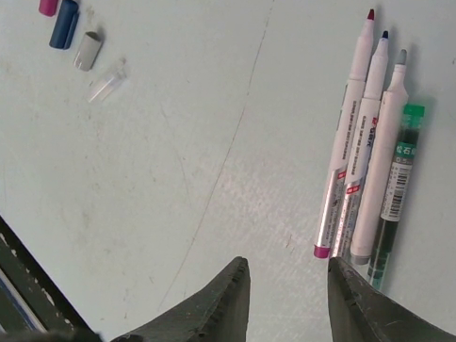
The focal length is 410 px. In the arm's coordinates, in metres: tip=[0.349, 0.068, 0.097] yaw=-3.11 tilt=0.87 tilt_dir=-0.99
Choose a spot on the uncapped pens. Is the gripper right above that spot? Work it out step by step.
Uncapped pens: pixel (362, 152)
Where the gripper would land: (367, 229)
Error right in the picture ≈ -0.005 m
Error up in the picture ≈ 0.040 m
Picture right, in the arm's axes = (cos(yaw), sin(yaw)) = (cos(-3.11), sin(-3.11)) = (-1.000, -0.032)
Picture up, in the arm's axes = (-sin(yaw), cos(yaw)) = (0.032, -1.000)
Move = error right * picture right + error up * picture up = -0.005 * (-1.000, -0.032) + 0.040 * (0.032, -1.000) = (0.006, -0.040) m
New position = tip + move = (0.349, 0.068) + (0.006, -0.040) = (0.355, 0.028) m
Length of the move = sqrt(0.006^2 + (-0.040)^2) = 0.040 m
Lined up (within 0.02 m)? 0.040 >= 0.02, so no
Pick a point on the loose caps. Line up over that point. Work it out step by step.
Loose caps: pixel (62, 25)
Where the gripper would land: (367, 229)
Error right in the picture ≈ -0.258 m
Error up in the picture ≈ 0.142 m
Picture right, in the arm's axes = (cos(yaw), sin(yaw)) = (cos(-3.11), sin(-3.11)) = (-1.000, -0.032)
Picture up, in the arm's axes = (-sin(yaw), cos(yaw)) = (0.032, -1.000)
Move = error right * picture right + error up * picture up = -0.258 * (-1.000, -0.032) + 0.142 * (0.032, -1.000) = (0.263, -0.134) m
New position = tip + move = (0.349, 0.068) + (0.263, -0.134) = (0.612, -0.066) m
Length of the move = sqrt(0.263^2 + (-0.134)^2) = 0.295 m
Lined up to begin with (within 0.02 m)? 0.295 >= 0.02, so no
